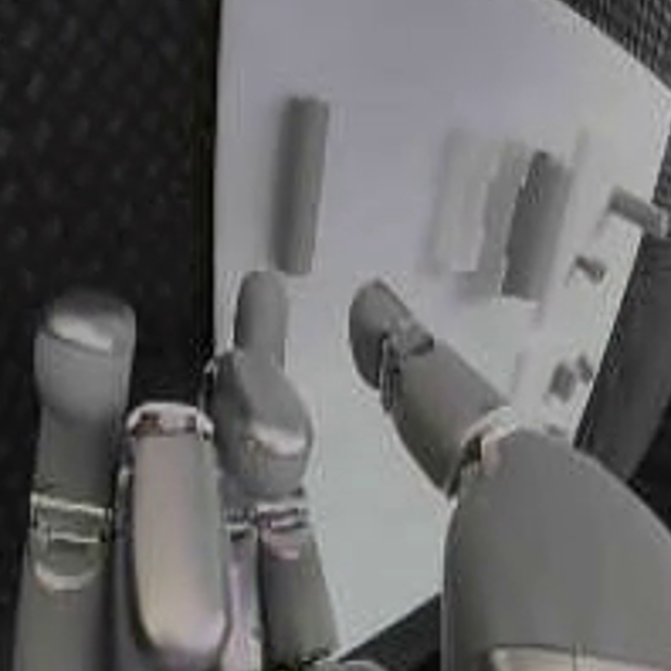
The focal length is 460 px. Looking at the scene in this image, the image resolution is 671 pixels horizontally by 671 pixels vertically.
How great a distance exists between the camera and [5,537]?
150 millimetres

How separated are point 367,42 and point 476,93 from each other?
0.064 meters

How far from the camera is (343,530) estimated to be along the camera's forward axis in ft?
0.848

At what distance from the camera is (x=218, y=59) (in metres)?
0.138

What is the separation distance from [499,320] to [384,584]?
176 mm

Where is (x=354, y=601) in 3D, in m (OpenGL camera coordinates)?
(0.013, -0.151, -0.301)

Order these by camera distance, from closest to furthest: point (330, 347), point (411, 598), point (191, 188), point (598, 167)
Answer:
point (191, 188) → point (330, 347) → point (598, 167) → point (411, 598)

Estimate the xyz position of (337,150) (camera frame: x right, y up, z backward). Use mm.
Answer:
(1, 57, -171)

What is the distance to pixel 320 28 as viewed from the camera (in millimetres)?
150

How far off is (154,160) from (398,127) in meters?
0.097

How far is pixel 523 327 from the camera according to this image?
0.955 feet

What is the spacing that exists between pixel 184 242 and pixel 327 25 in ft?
0.262

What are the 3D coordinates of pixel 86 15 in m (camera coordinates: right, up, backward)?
(-0.073, 0.078, -0.113)

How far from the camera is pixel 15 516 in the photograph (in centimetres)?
15.0

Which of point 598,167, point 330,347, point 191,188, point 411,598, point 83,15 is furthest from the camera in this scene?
point 411,598

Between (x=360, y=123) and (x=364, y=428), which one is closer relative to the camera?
(x=360, y=123)

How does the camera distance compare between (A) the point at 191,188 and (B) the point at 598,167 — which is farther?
(B) the point at 598,167

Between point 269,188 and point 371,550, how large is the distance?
0.205m

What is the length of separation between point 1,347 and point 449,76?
0.636 feet

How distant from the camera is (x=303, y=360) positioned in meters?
0.200

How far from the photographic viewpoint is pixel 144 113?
13.4 centimetres

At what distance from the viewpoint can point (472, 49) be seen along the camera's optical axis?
187 millimetres

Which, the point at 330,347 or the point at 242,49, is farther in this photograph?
the point at 330,347
